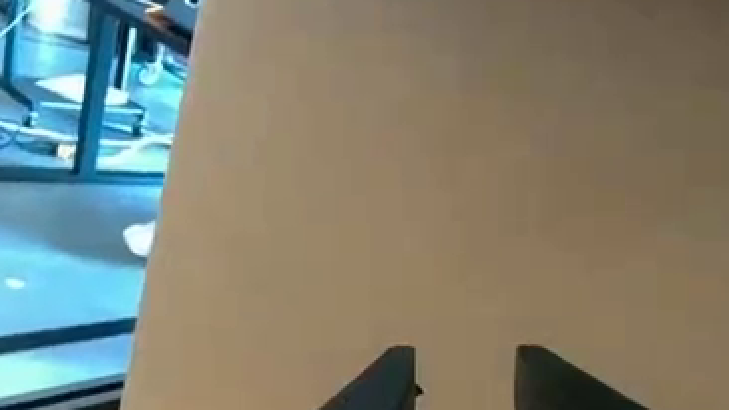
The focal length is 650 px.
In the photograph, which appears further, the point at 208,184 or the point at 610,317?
the point at 208,184

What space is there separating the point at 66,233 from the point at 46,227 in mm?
66

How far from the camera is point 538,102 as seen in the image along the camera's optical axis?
18.0 cm

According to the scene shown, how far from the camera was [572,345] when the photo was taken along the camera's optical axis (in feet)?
0.578

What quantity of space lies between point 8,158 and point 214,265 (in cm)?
250.9

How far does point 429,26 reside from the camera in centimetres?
19.7

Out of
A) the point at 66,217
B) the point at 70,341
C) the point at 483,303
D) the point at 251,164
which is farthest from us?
the point at 66,217

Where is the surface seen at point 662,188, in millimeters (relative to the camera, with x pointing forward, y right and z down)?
(164, 78, -4)

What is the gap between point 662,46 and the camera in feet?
0.537

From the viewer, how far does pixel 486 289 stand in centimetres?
18.9

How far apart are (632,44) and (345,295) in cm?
11.4

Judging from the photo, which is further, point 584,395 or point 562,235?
point 562,235

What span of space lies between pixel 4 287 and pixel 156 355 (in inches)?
67.69

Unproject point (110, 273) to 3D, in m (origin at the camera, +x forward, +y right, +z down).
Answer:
(1.948, -0.748, 0.207)

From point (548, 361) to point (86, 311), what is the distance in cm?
183.1

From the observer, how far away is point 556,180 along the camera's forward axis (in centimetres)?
17.8

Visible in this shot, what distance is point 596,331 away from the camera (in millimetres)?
173

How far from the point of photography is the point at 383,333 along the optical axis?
0.207 metres

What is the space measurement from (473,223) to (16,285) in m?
1.852

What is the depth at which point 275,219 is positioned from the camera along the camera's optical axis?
0.744 feet

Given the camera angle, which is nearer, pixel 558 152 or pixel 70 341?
pixel 558 152

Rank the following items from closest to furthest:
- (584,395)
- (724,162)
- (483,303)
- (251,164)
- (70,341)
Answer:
(584,395), (724,162), (483,303), (251,164), (70,341)

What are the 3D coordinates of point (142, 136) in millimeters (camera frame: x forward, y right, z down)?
(2788, -917, -279)
